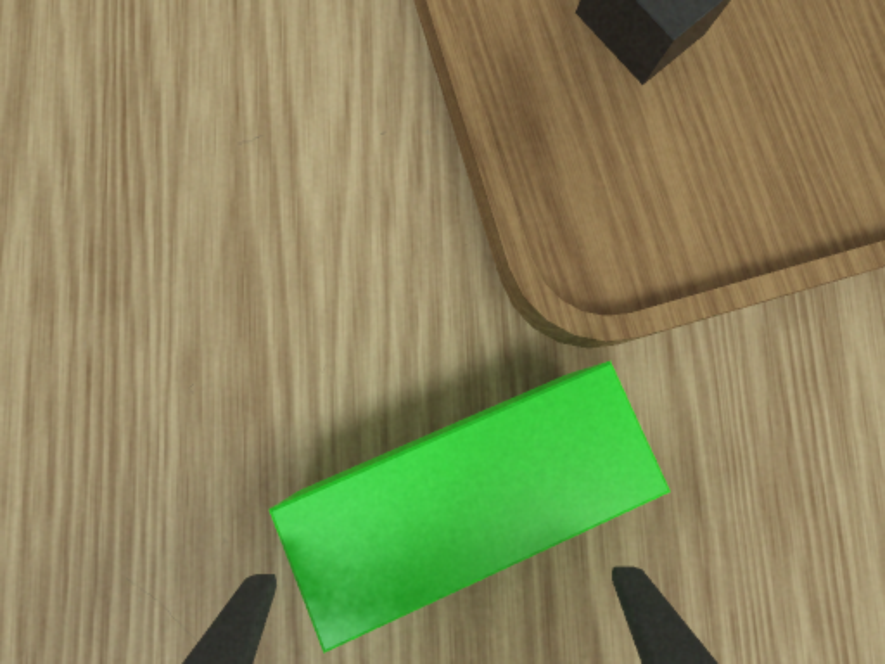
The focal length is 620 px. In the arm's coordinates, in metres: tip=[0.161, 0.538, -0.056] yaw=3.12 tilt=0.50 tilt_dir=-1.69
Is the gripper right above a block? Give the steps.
Block: pixel (465, 502)
Spot straight below the gripper: (441, 562)
Offset right in the image ≈ 0.007 m
Offset up in the image ≈ 0.014 m
Image right, in the arm's axes = (cos(yaw), sin(yaw)) = (cos(3.12), sin(3.12)) = (-1.000, 0.022)
Image up, in the arm's axes = (-sin(yaw), cos(yaw)) = (-0.022, -1.000)
Move = offset right × image right + offset up × image up = 0.007 × (-1.000, 0.022) + 0.014 × (-0.022, -1.000) = (-0.007, -0.014) m
Goal = tip + move = (0.161, 0.538) + (-0.007, -0.014) = (0.154, 0.524) m
Distance to move = √((-0.007)² + (-0.014)²) = 0.016 m
Lined up (within 0.02 m)? 0.016 < 0.02, so yes
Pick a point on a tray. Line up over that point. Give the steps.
Tray: pixel (666, 159)
Spot straight below the gripper: (441, 562)
Offset right in the image ≈ 0.084 m
Offset up in the image ≈ 0.124 m
Image right, in the arm's axes = (cos(yaw), sin(yaw)) = (cos(3.12), sin(3.12)) = (-1.000, 0.022)
Image up, in the arm's axes = (-sin(yaw), cos(yaw)) = (-0.022, -1.000)
Move = offset right × image right + offset up × image up = 0.084 × (-1.000, 0.022) + 0.124 × (-0.022, -1.000) = (-0.087, -0.122) m
Goal = tip + move = (0.161, 0.538) + (-0.087, -0.122) = (0.074, 0.416) m
Distance to move = √((-0.087)² + (-0.122)²) = 0.150 m
Lined up to begin with (within 0.02 m)? 0.150 ≥ 0.02, so no
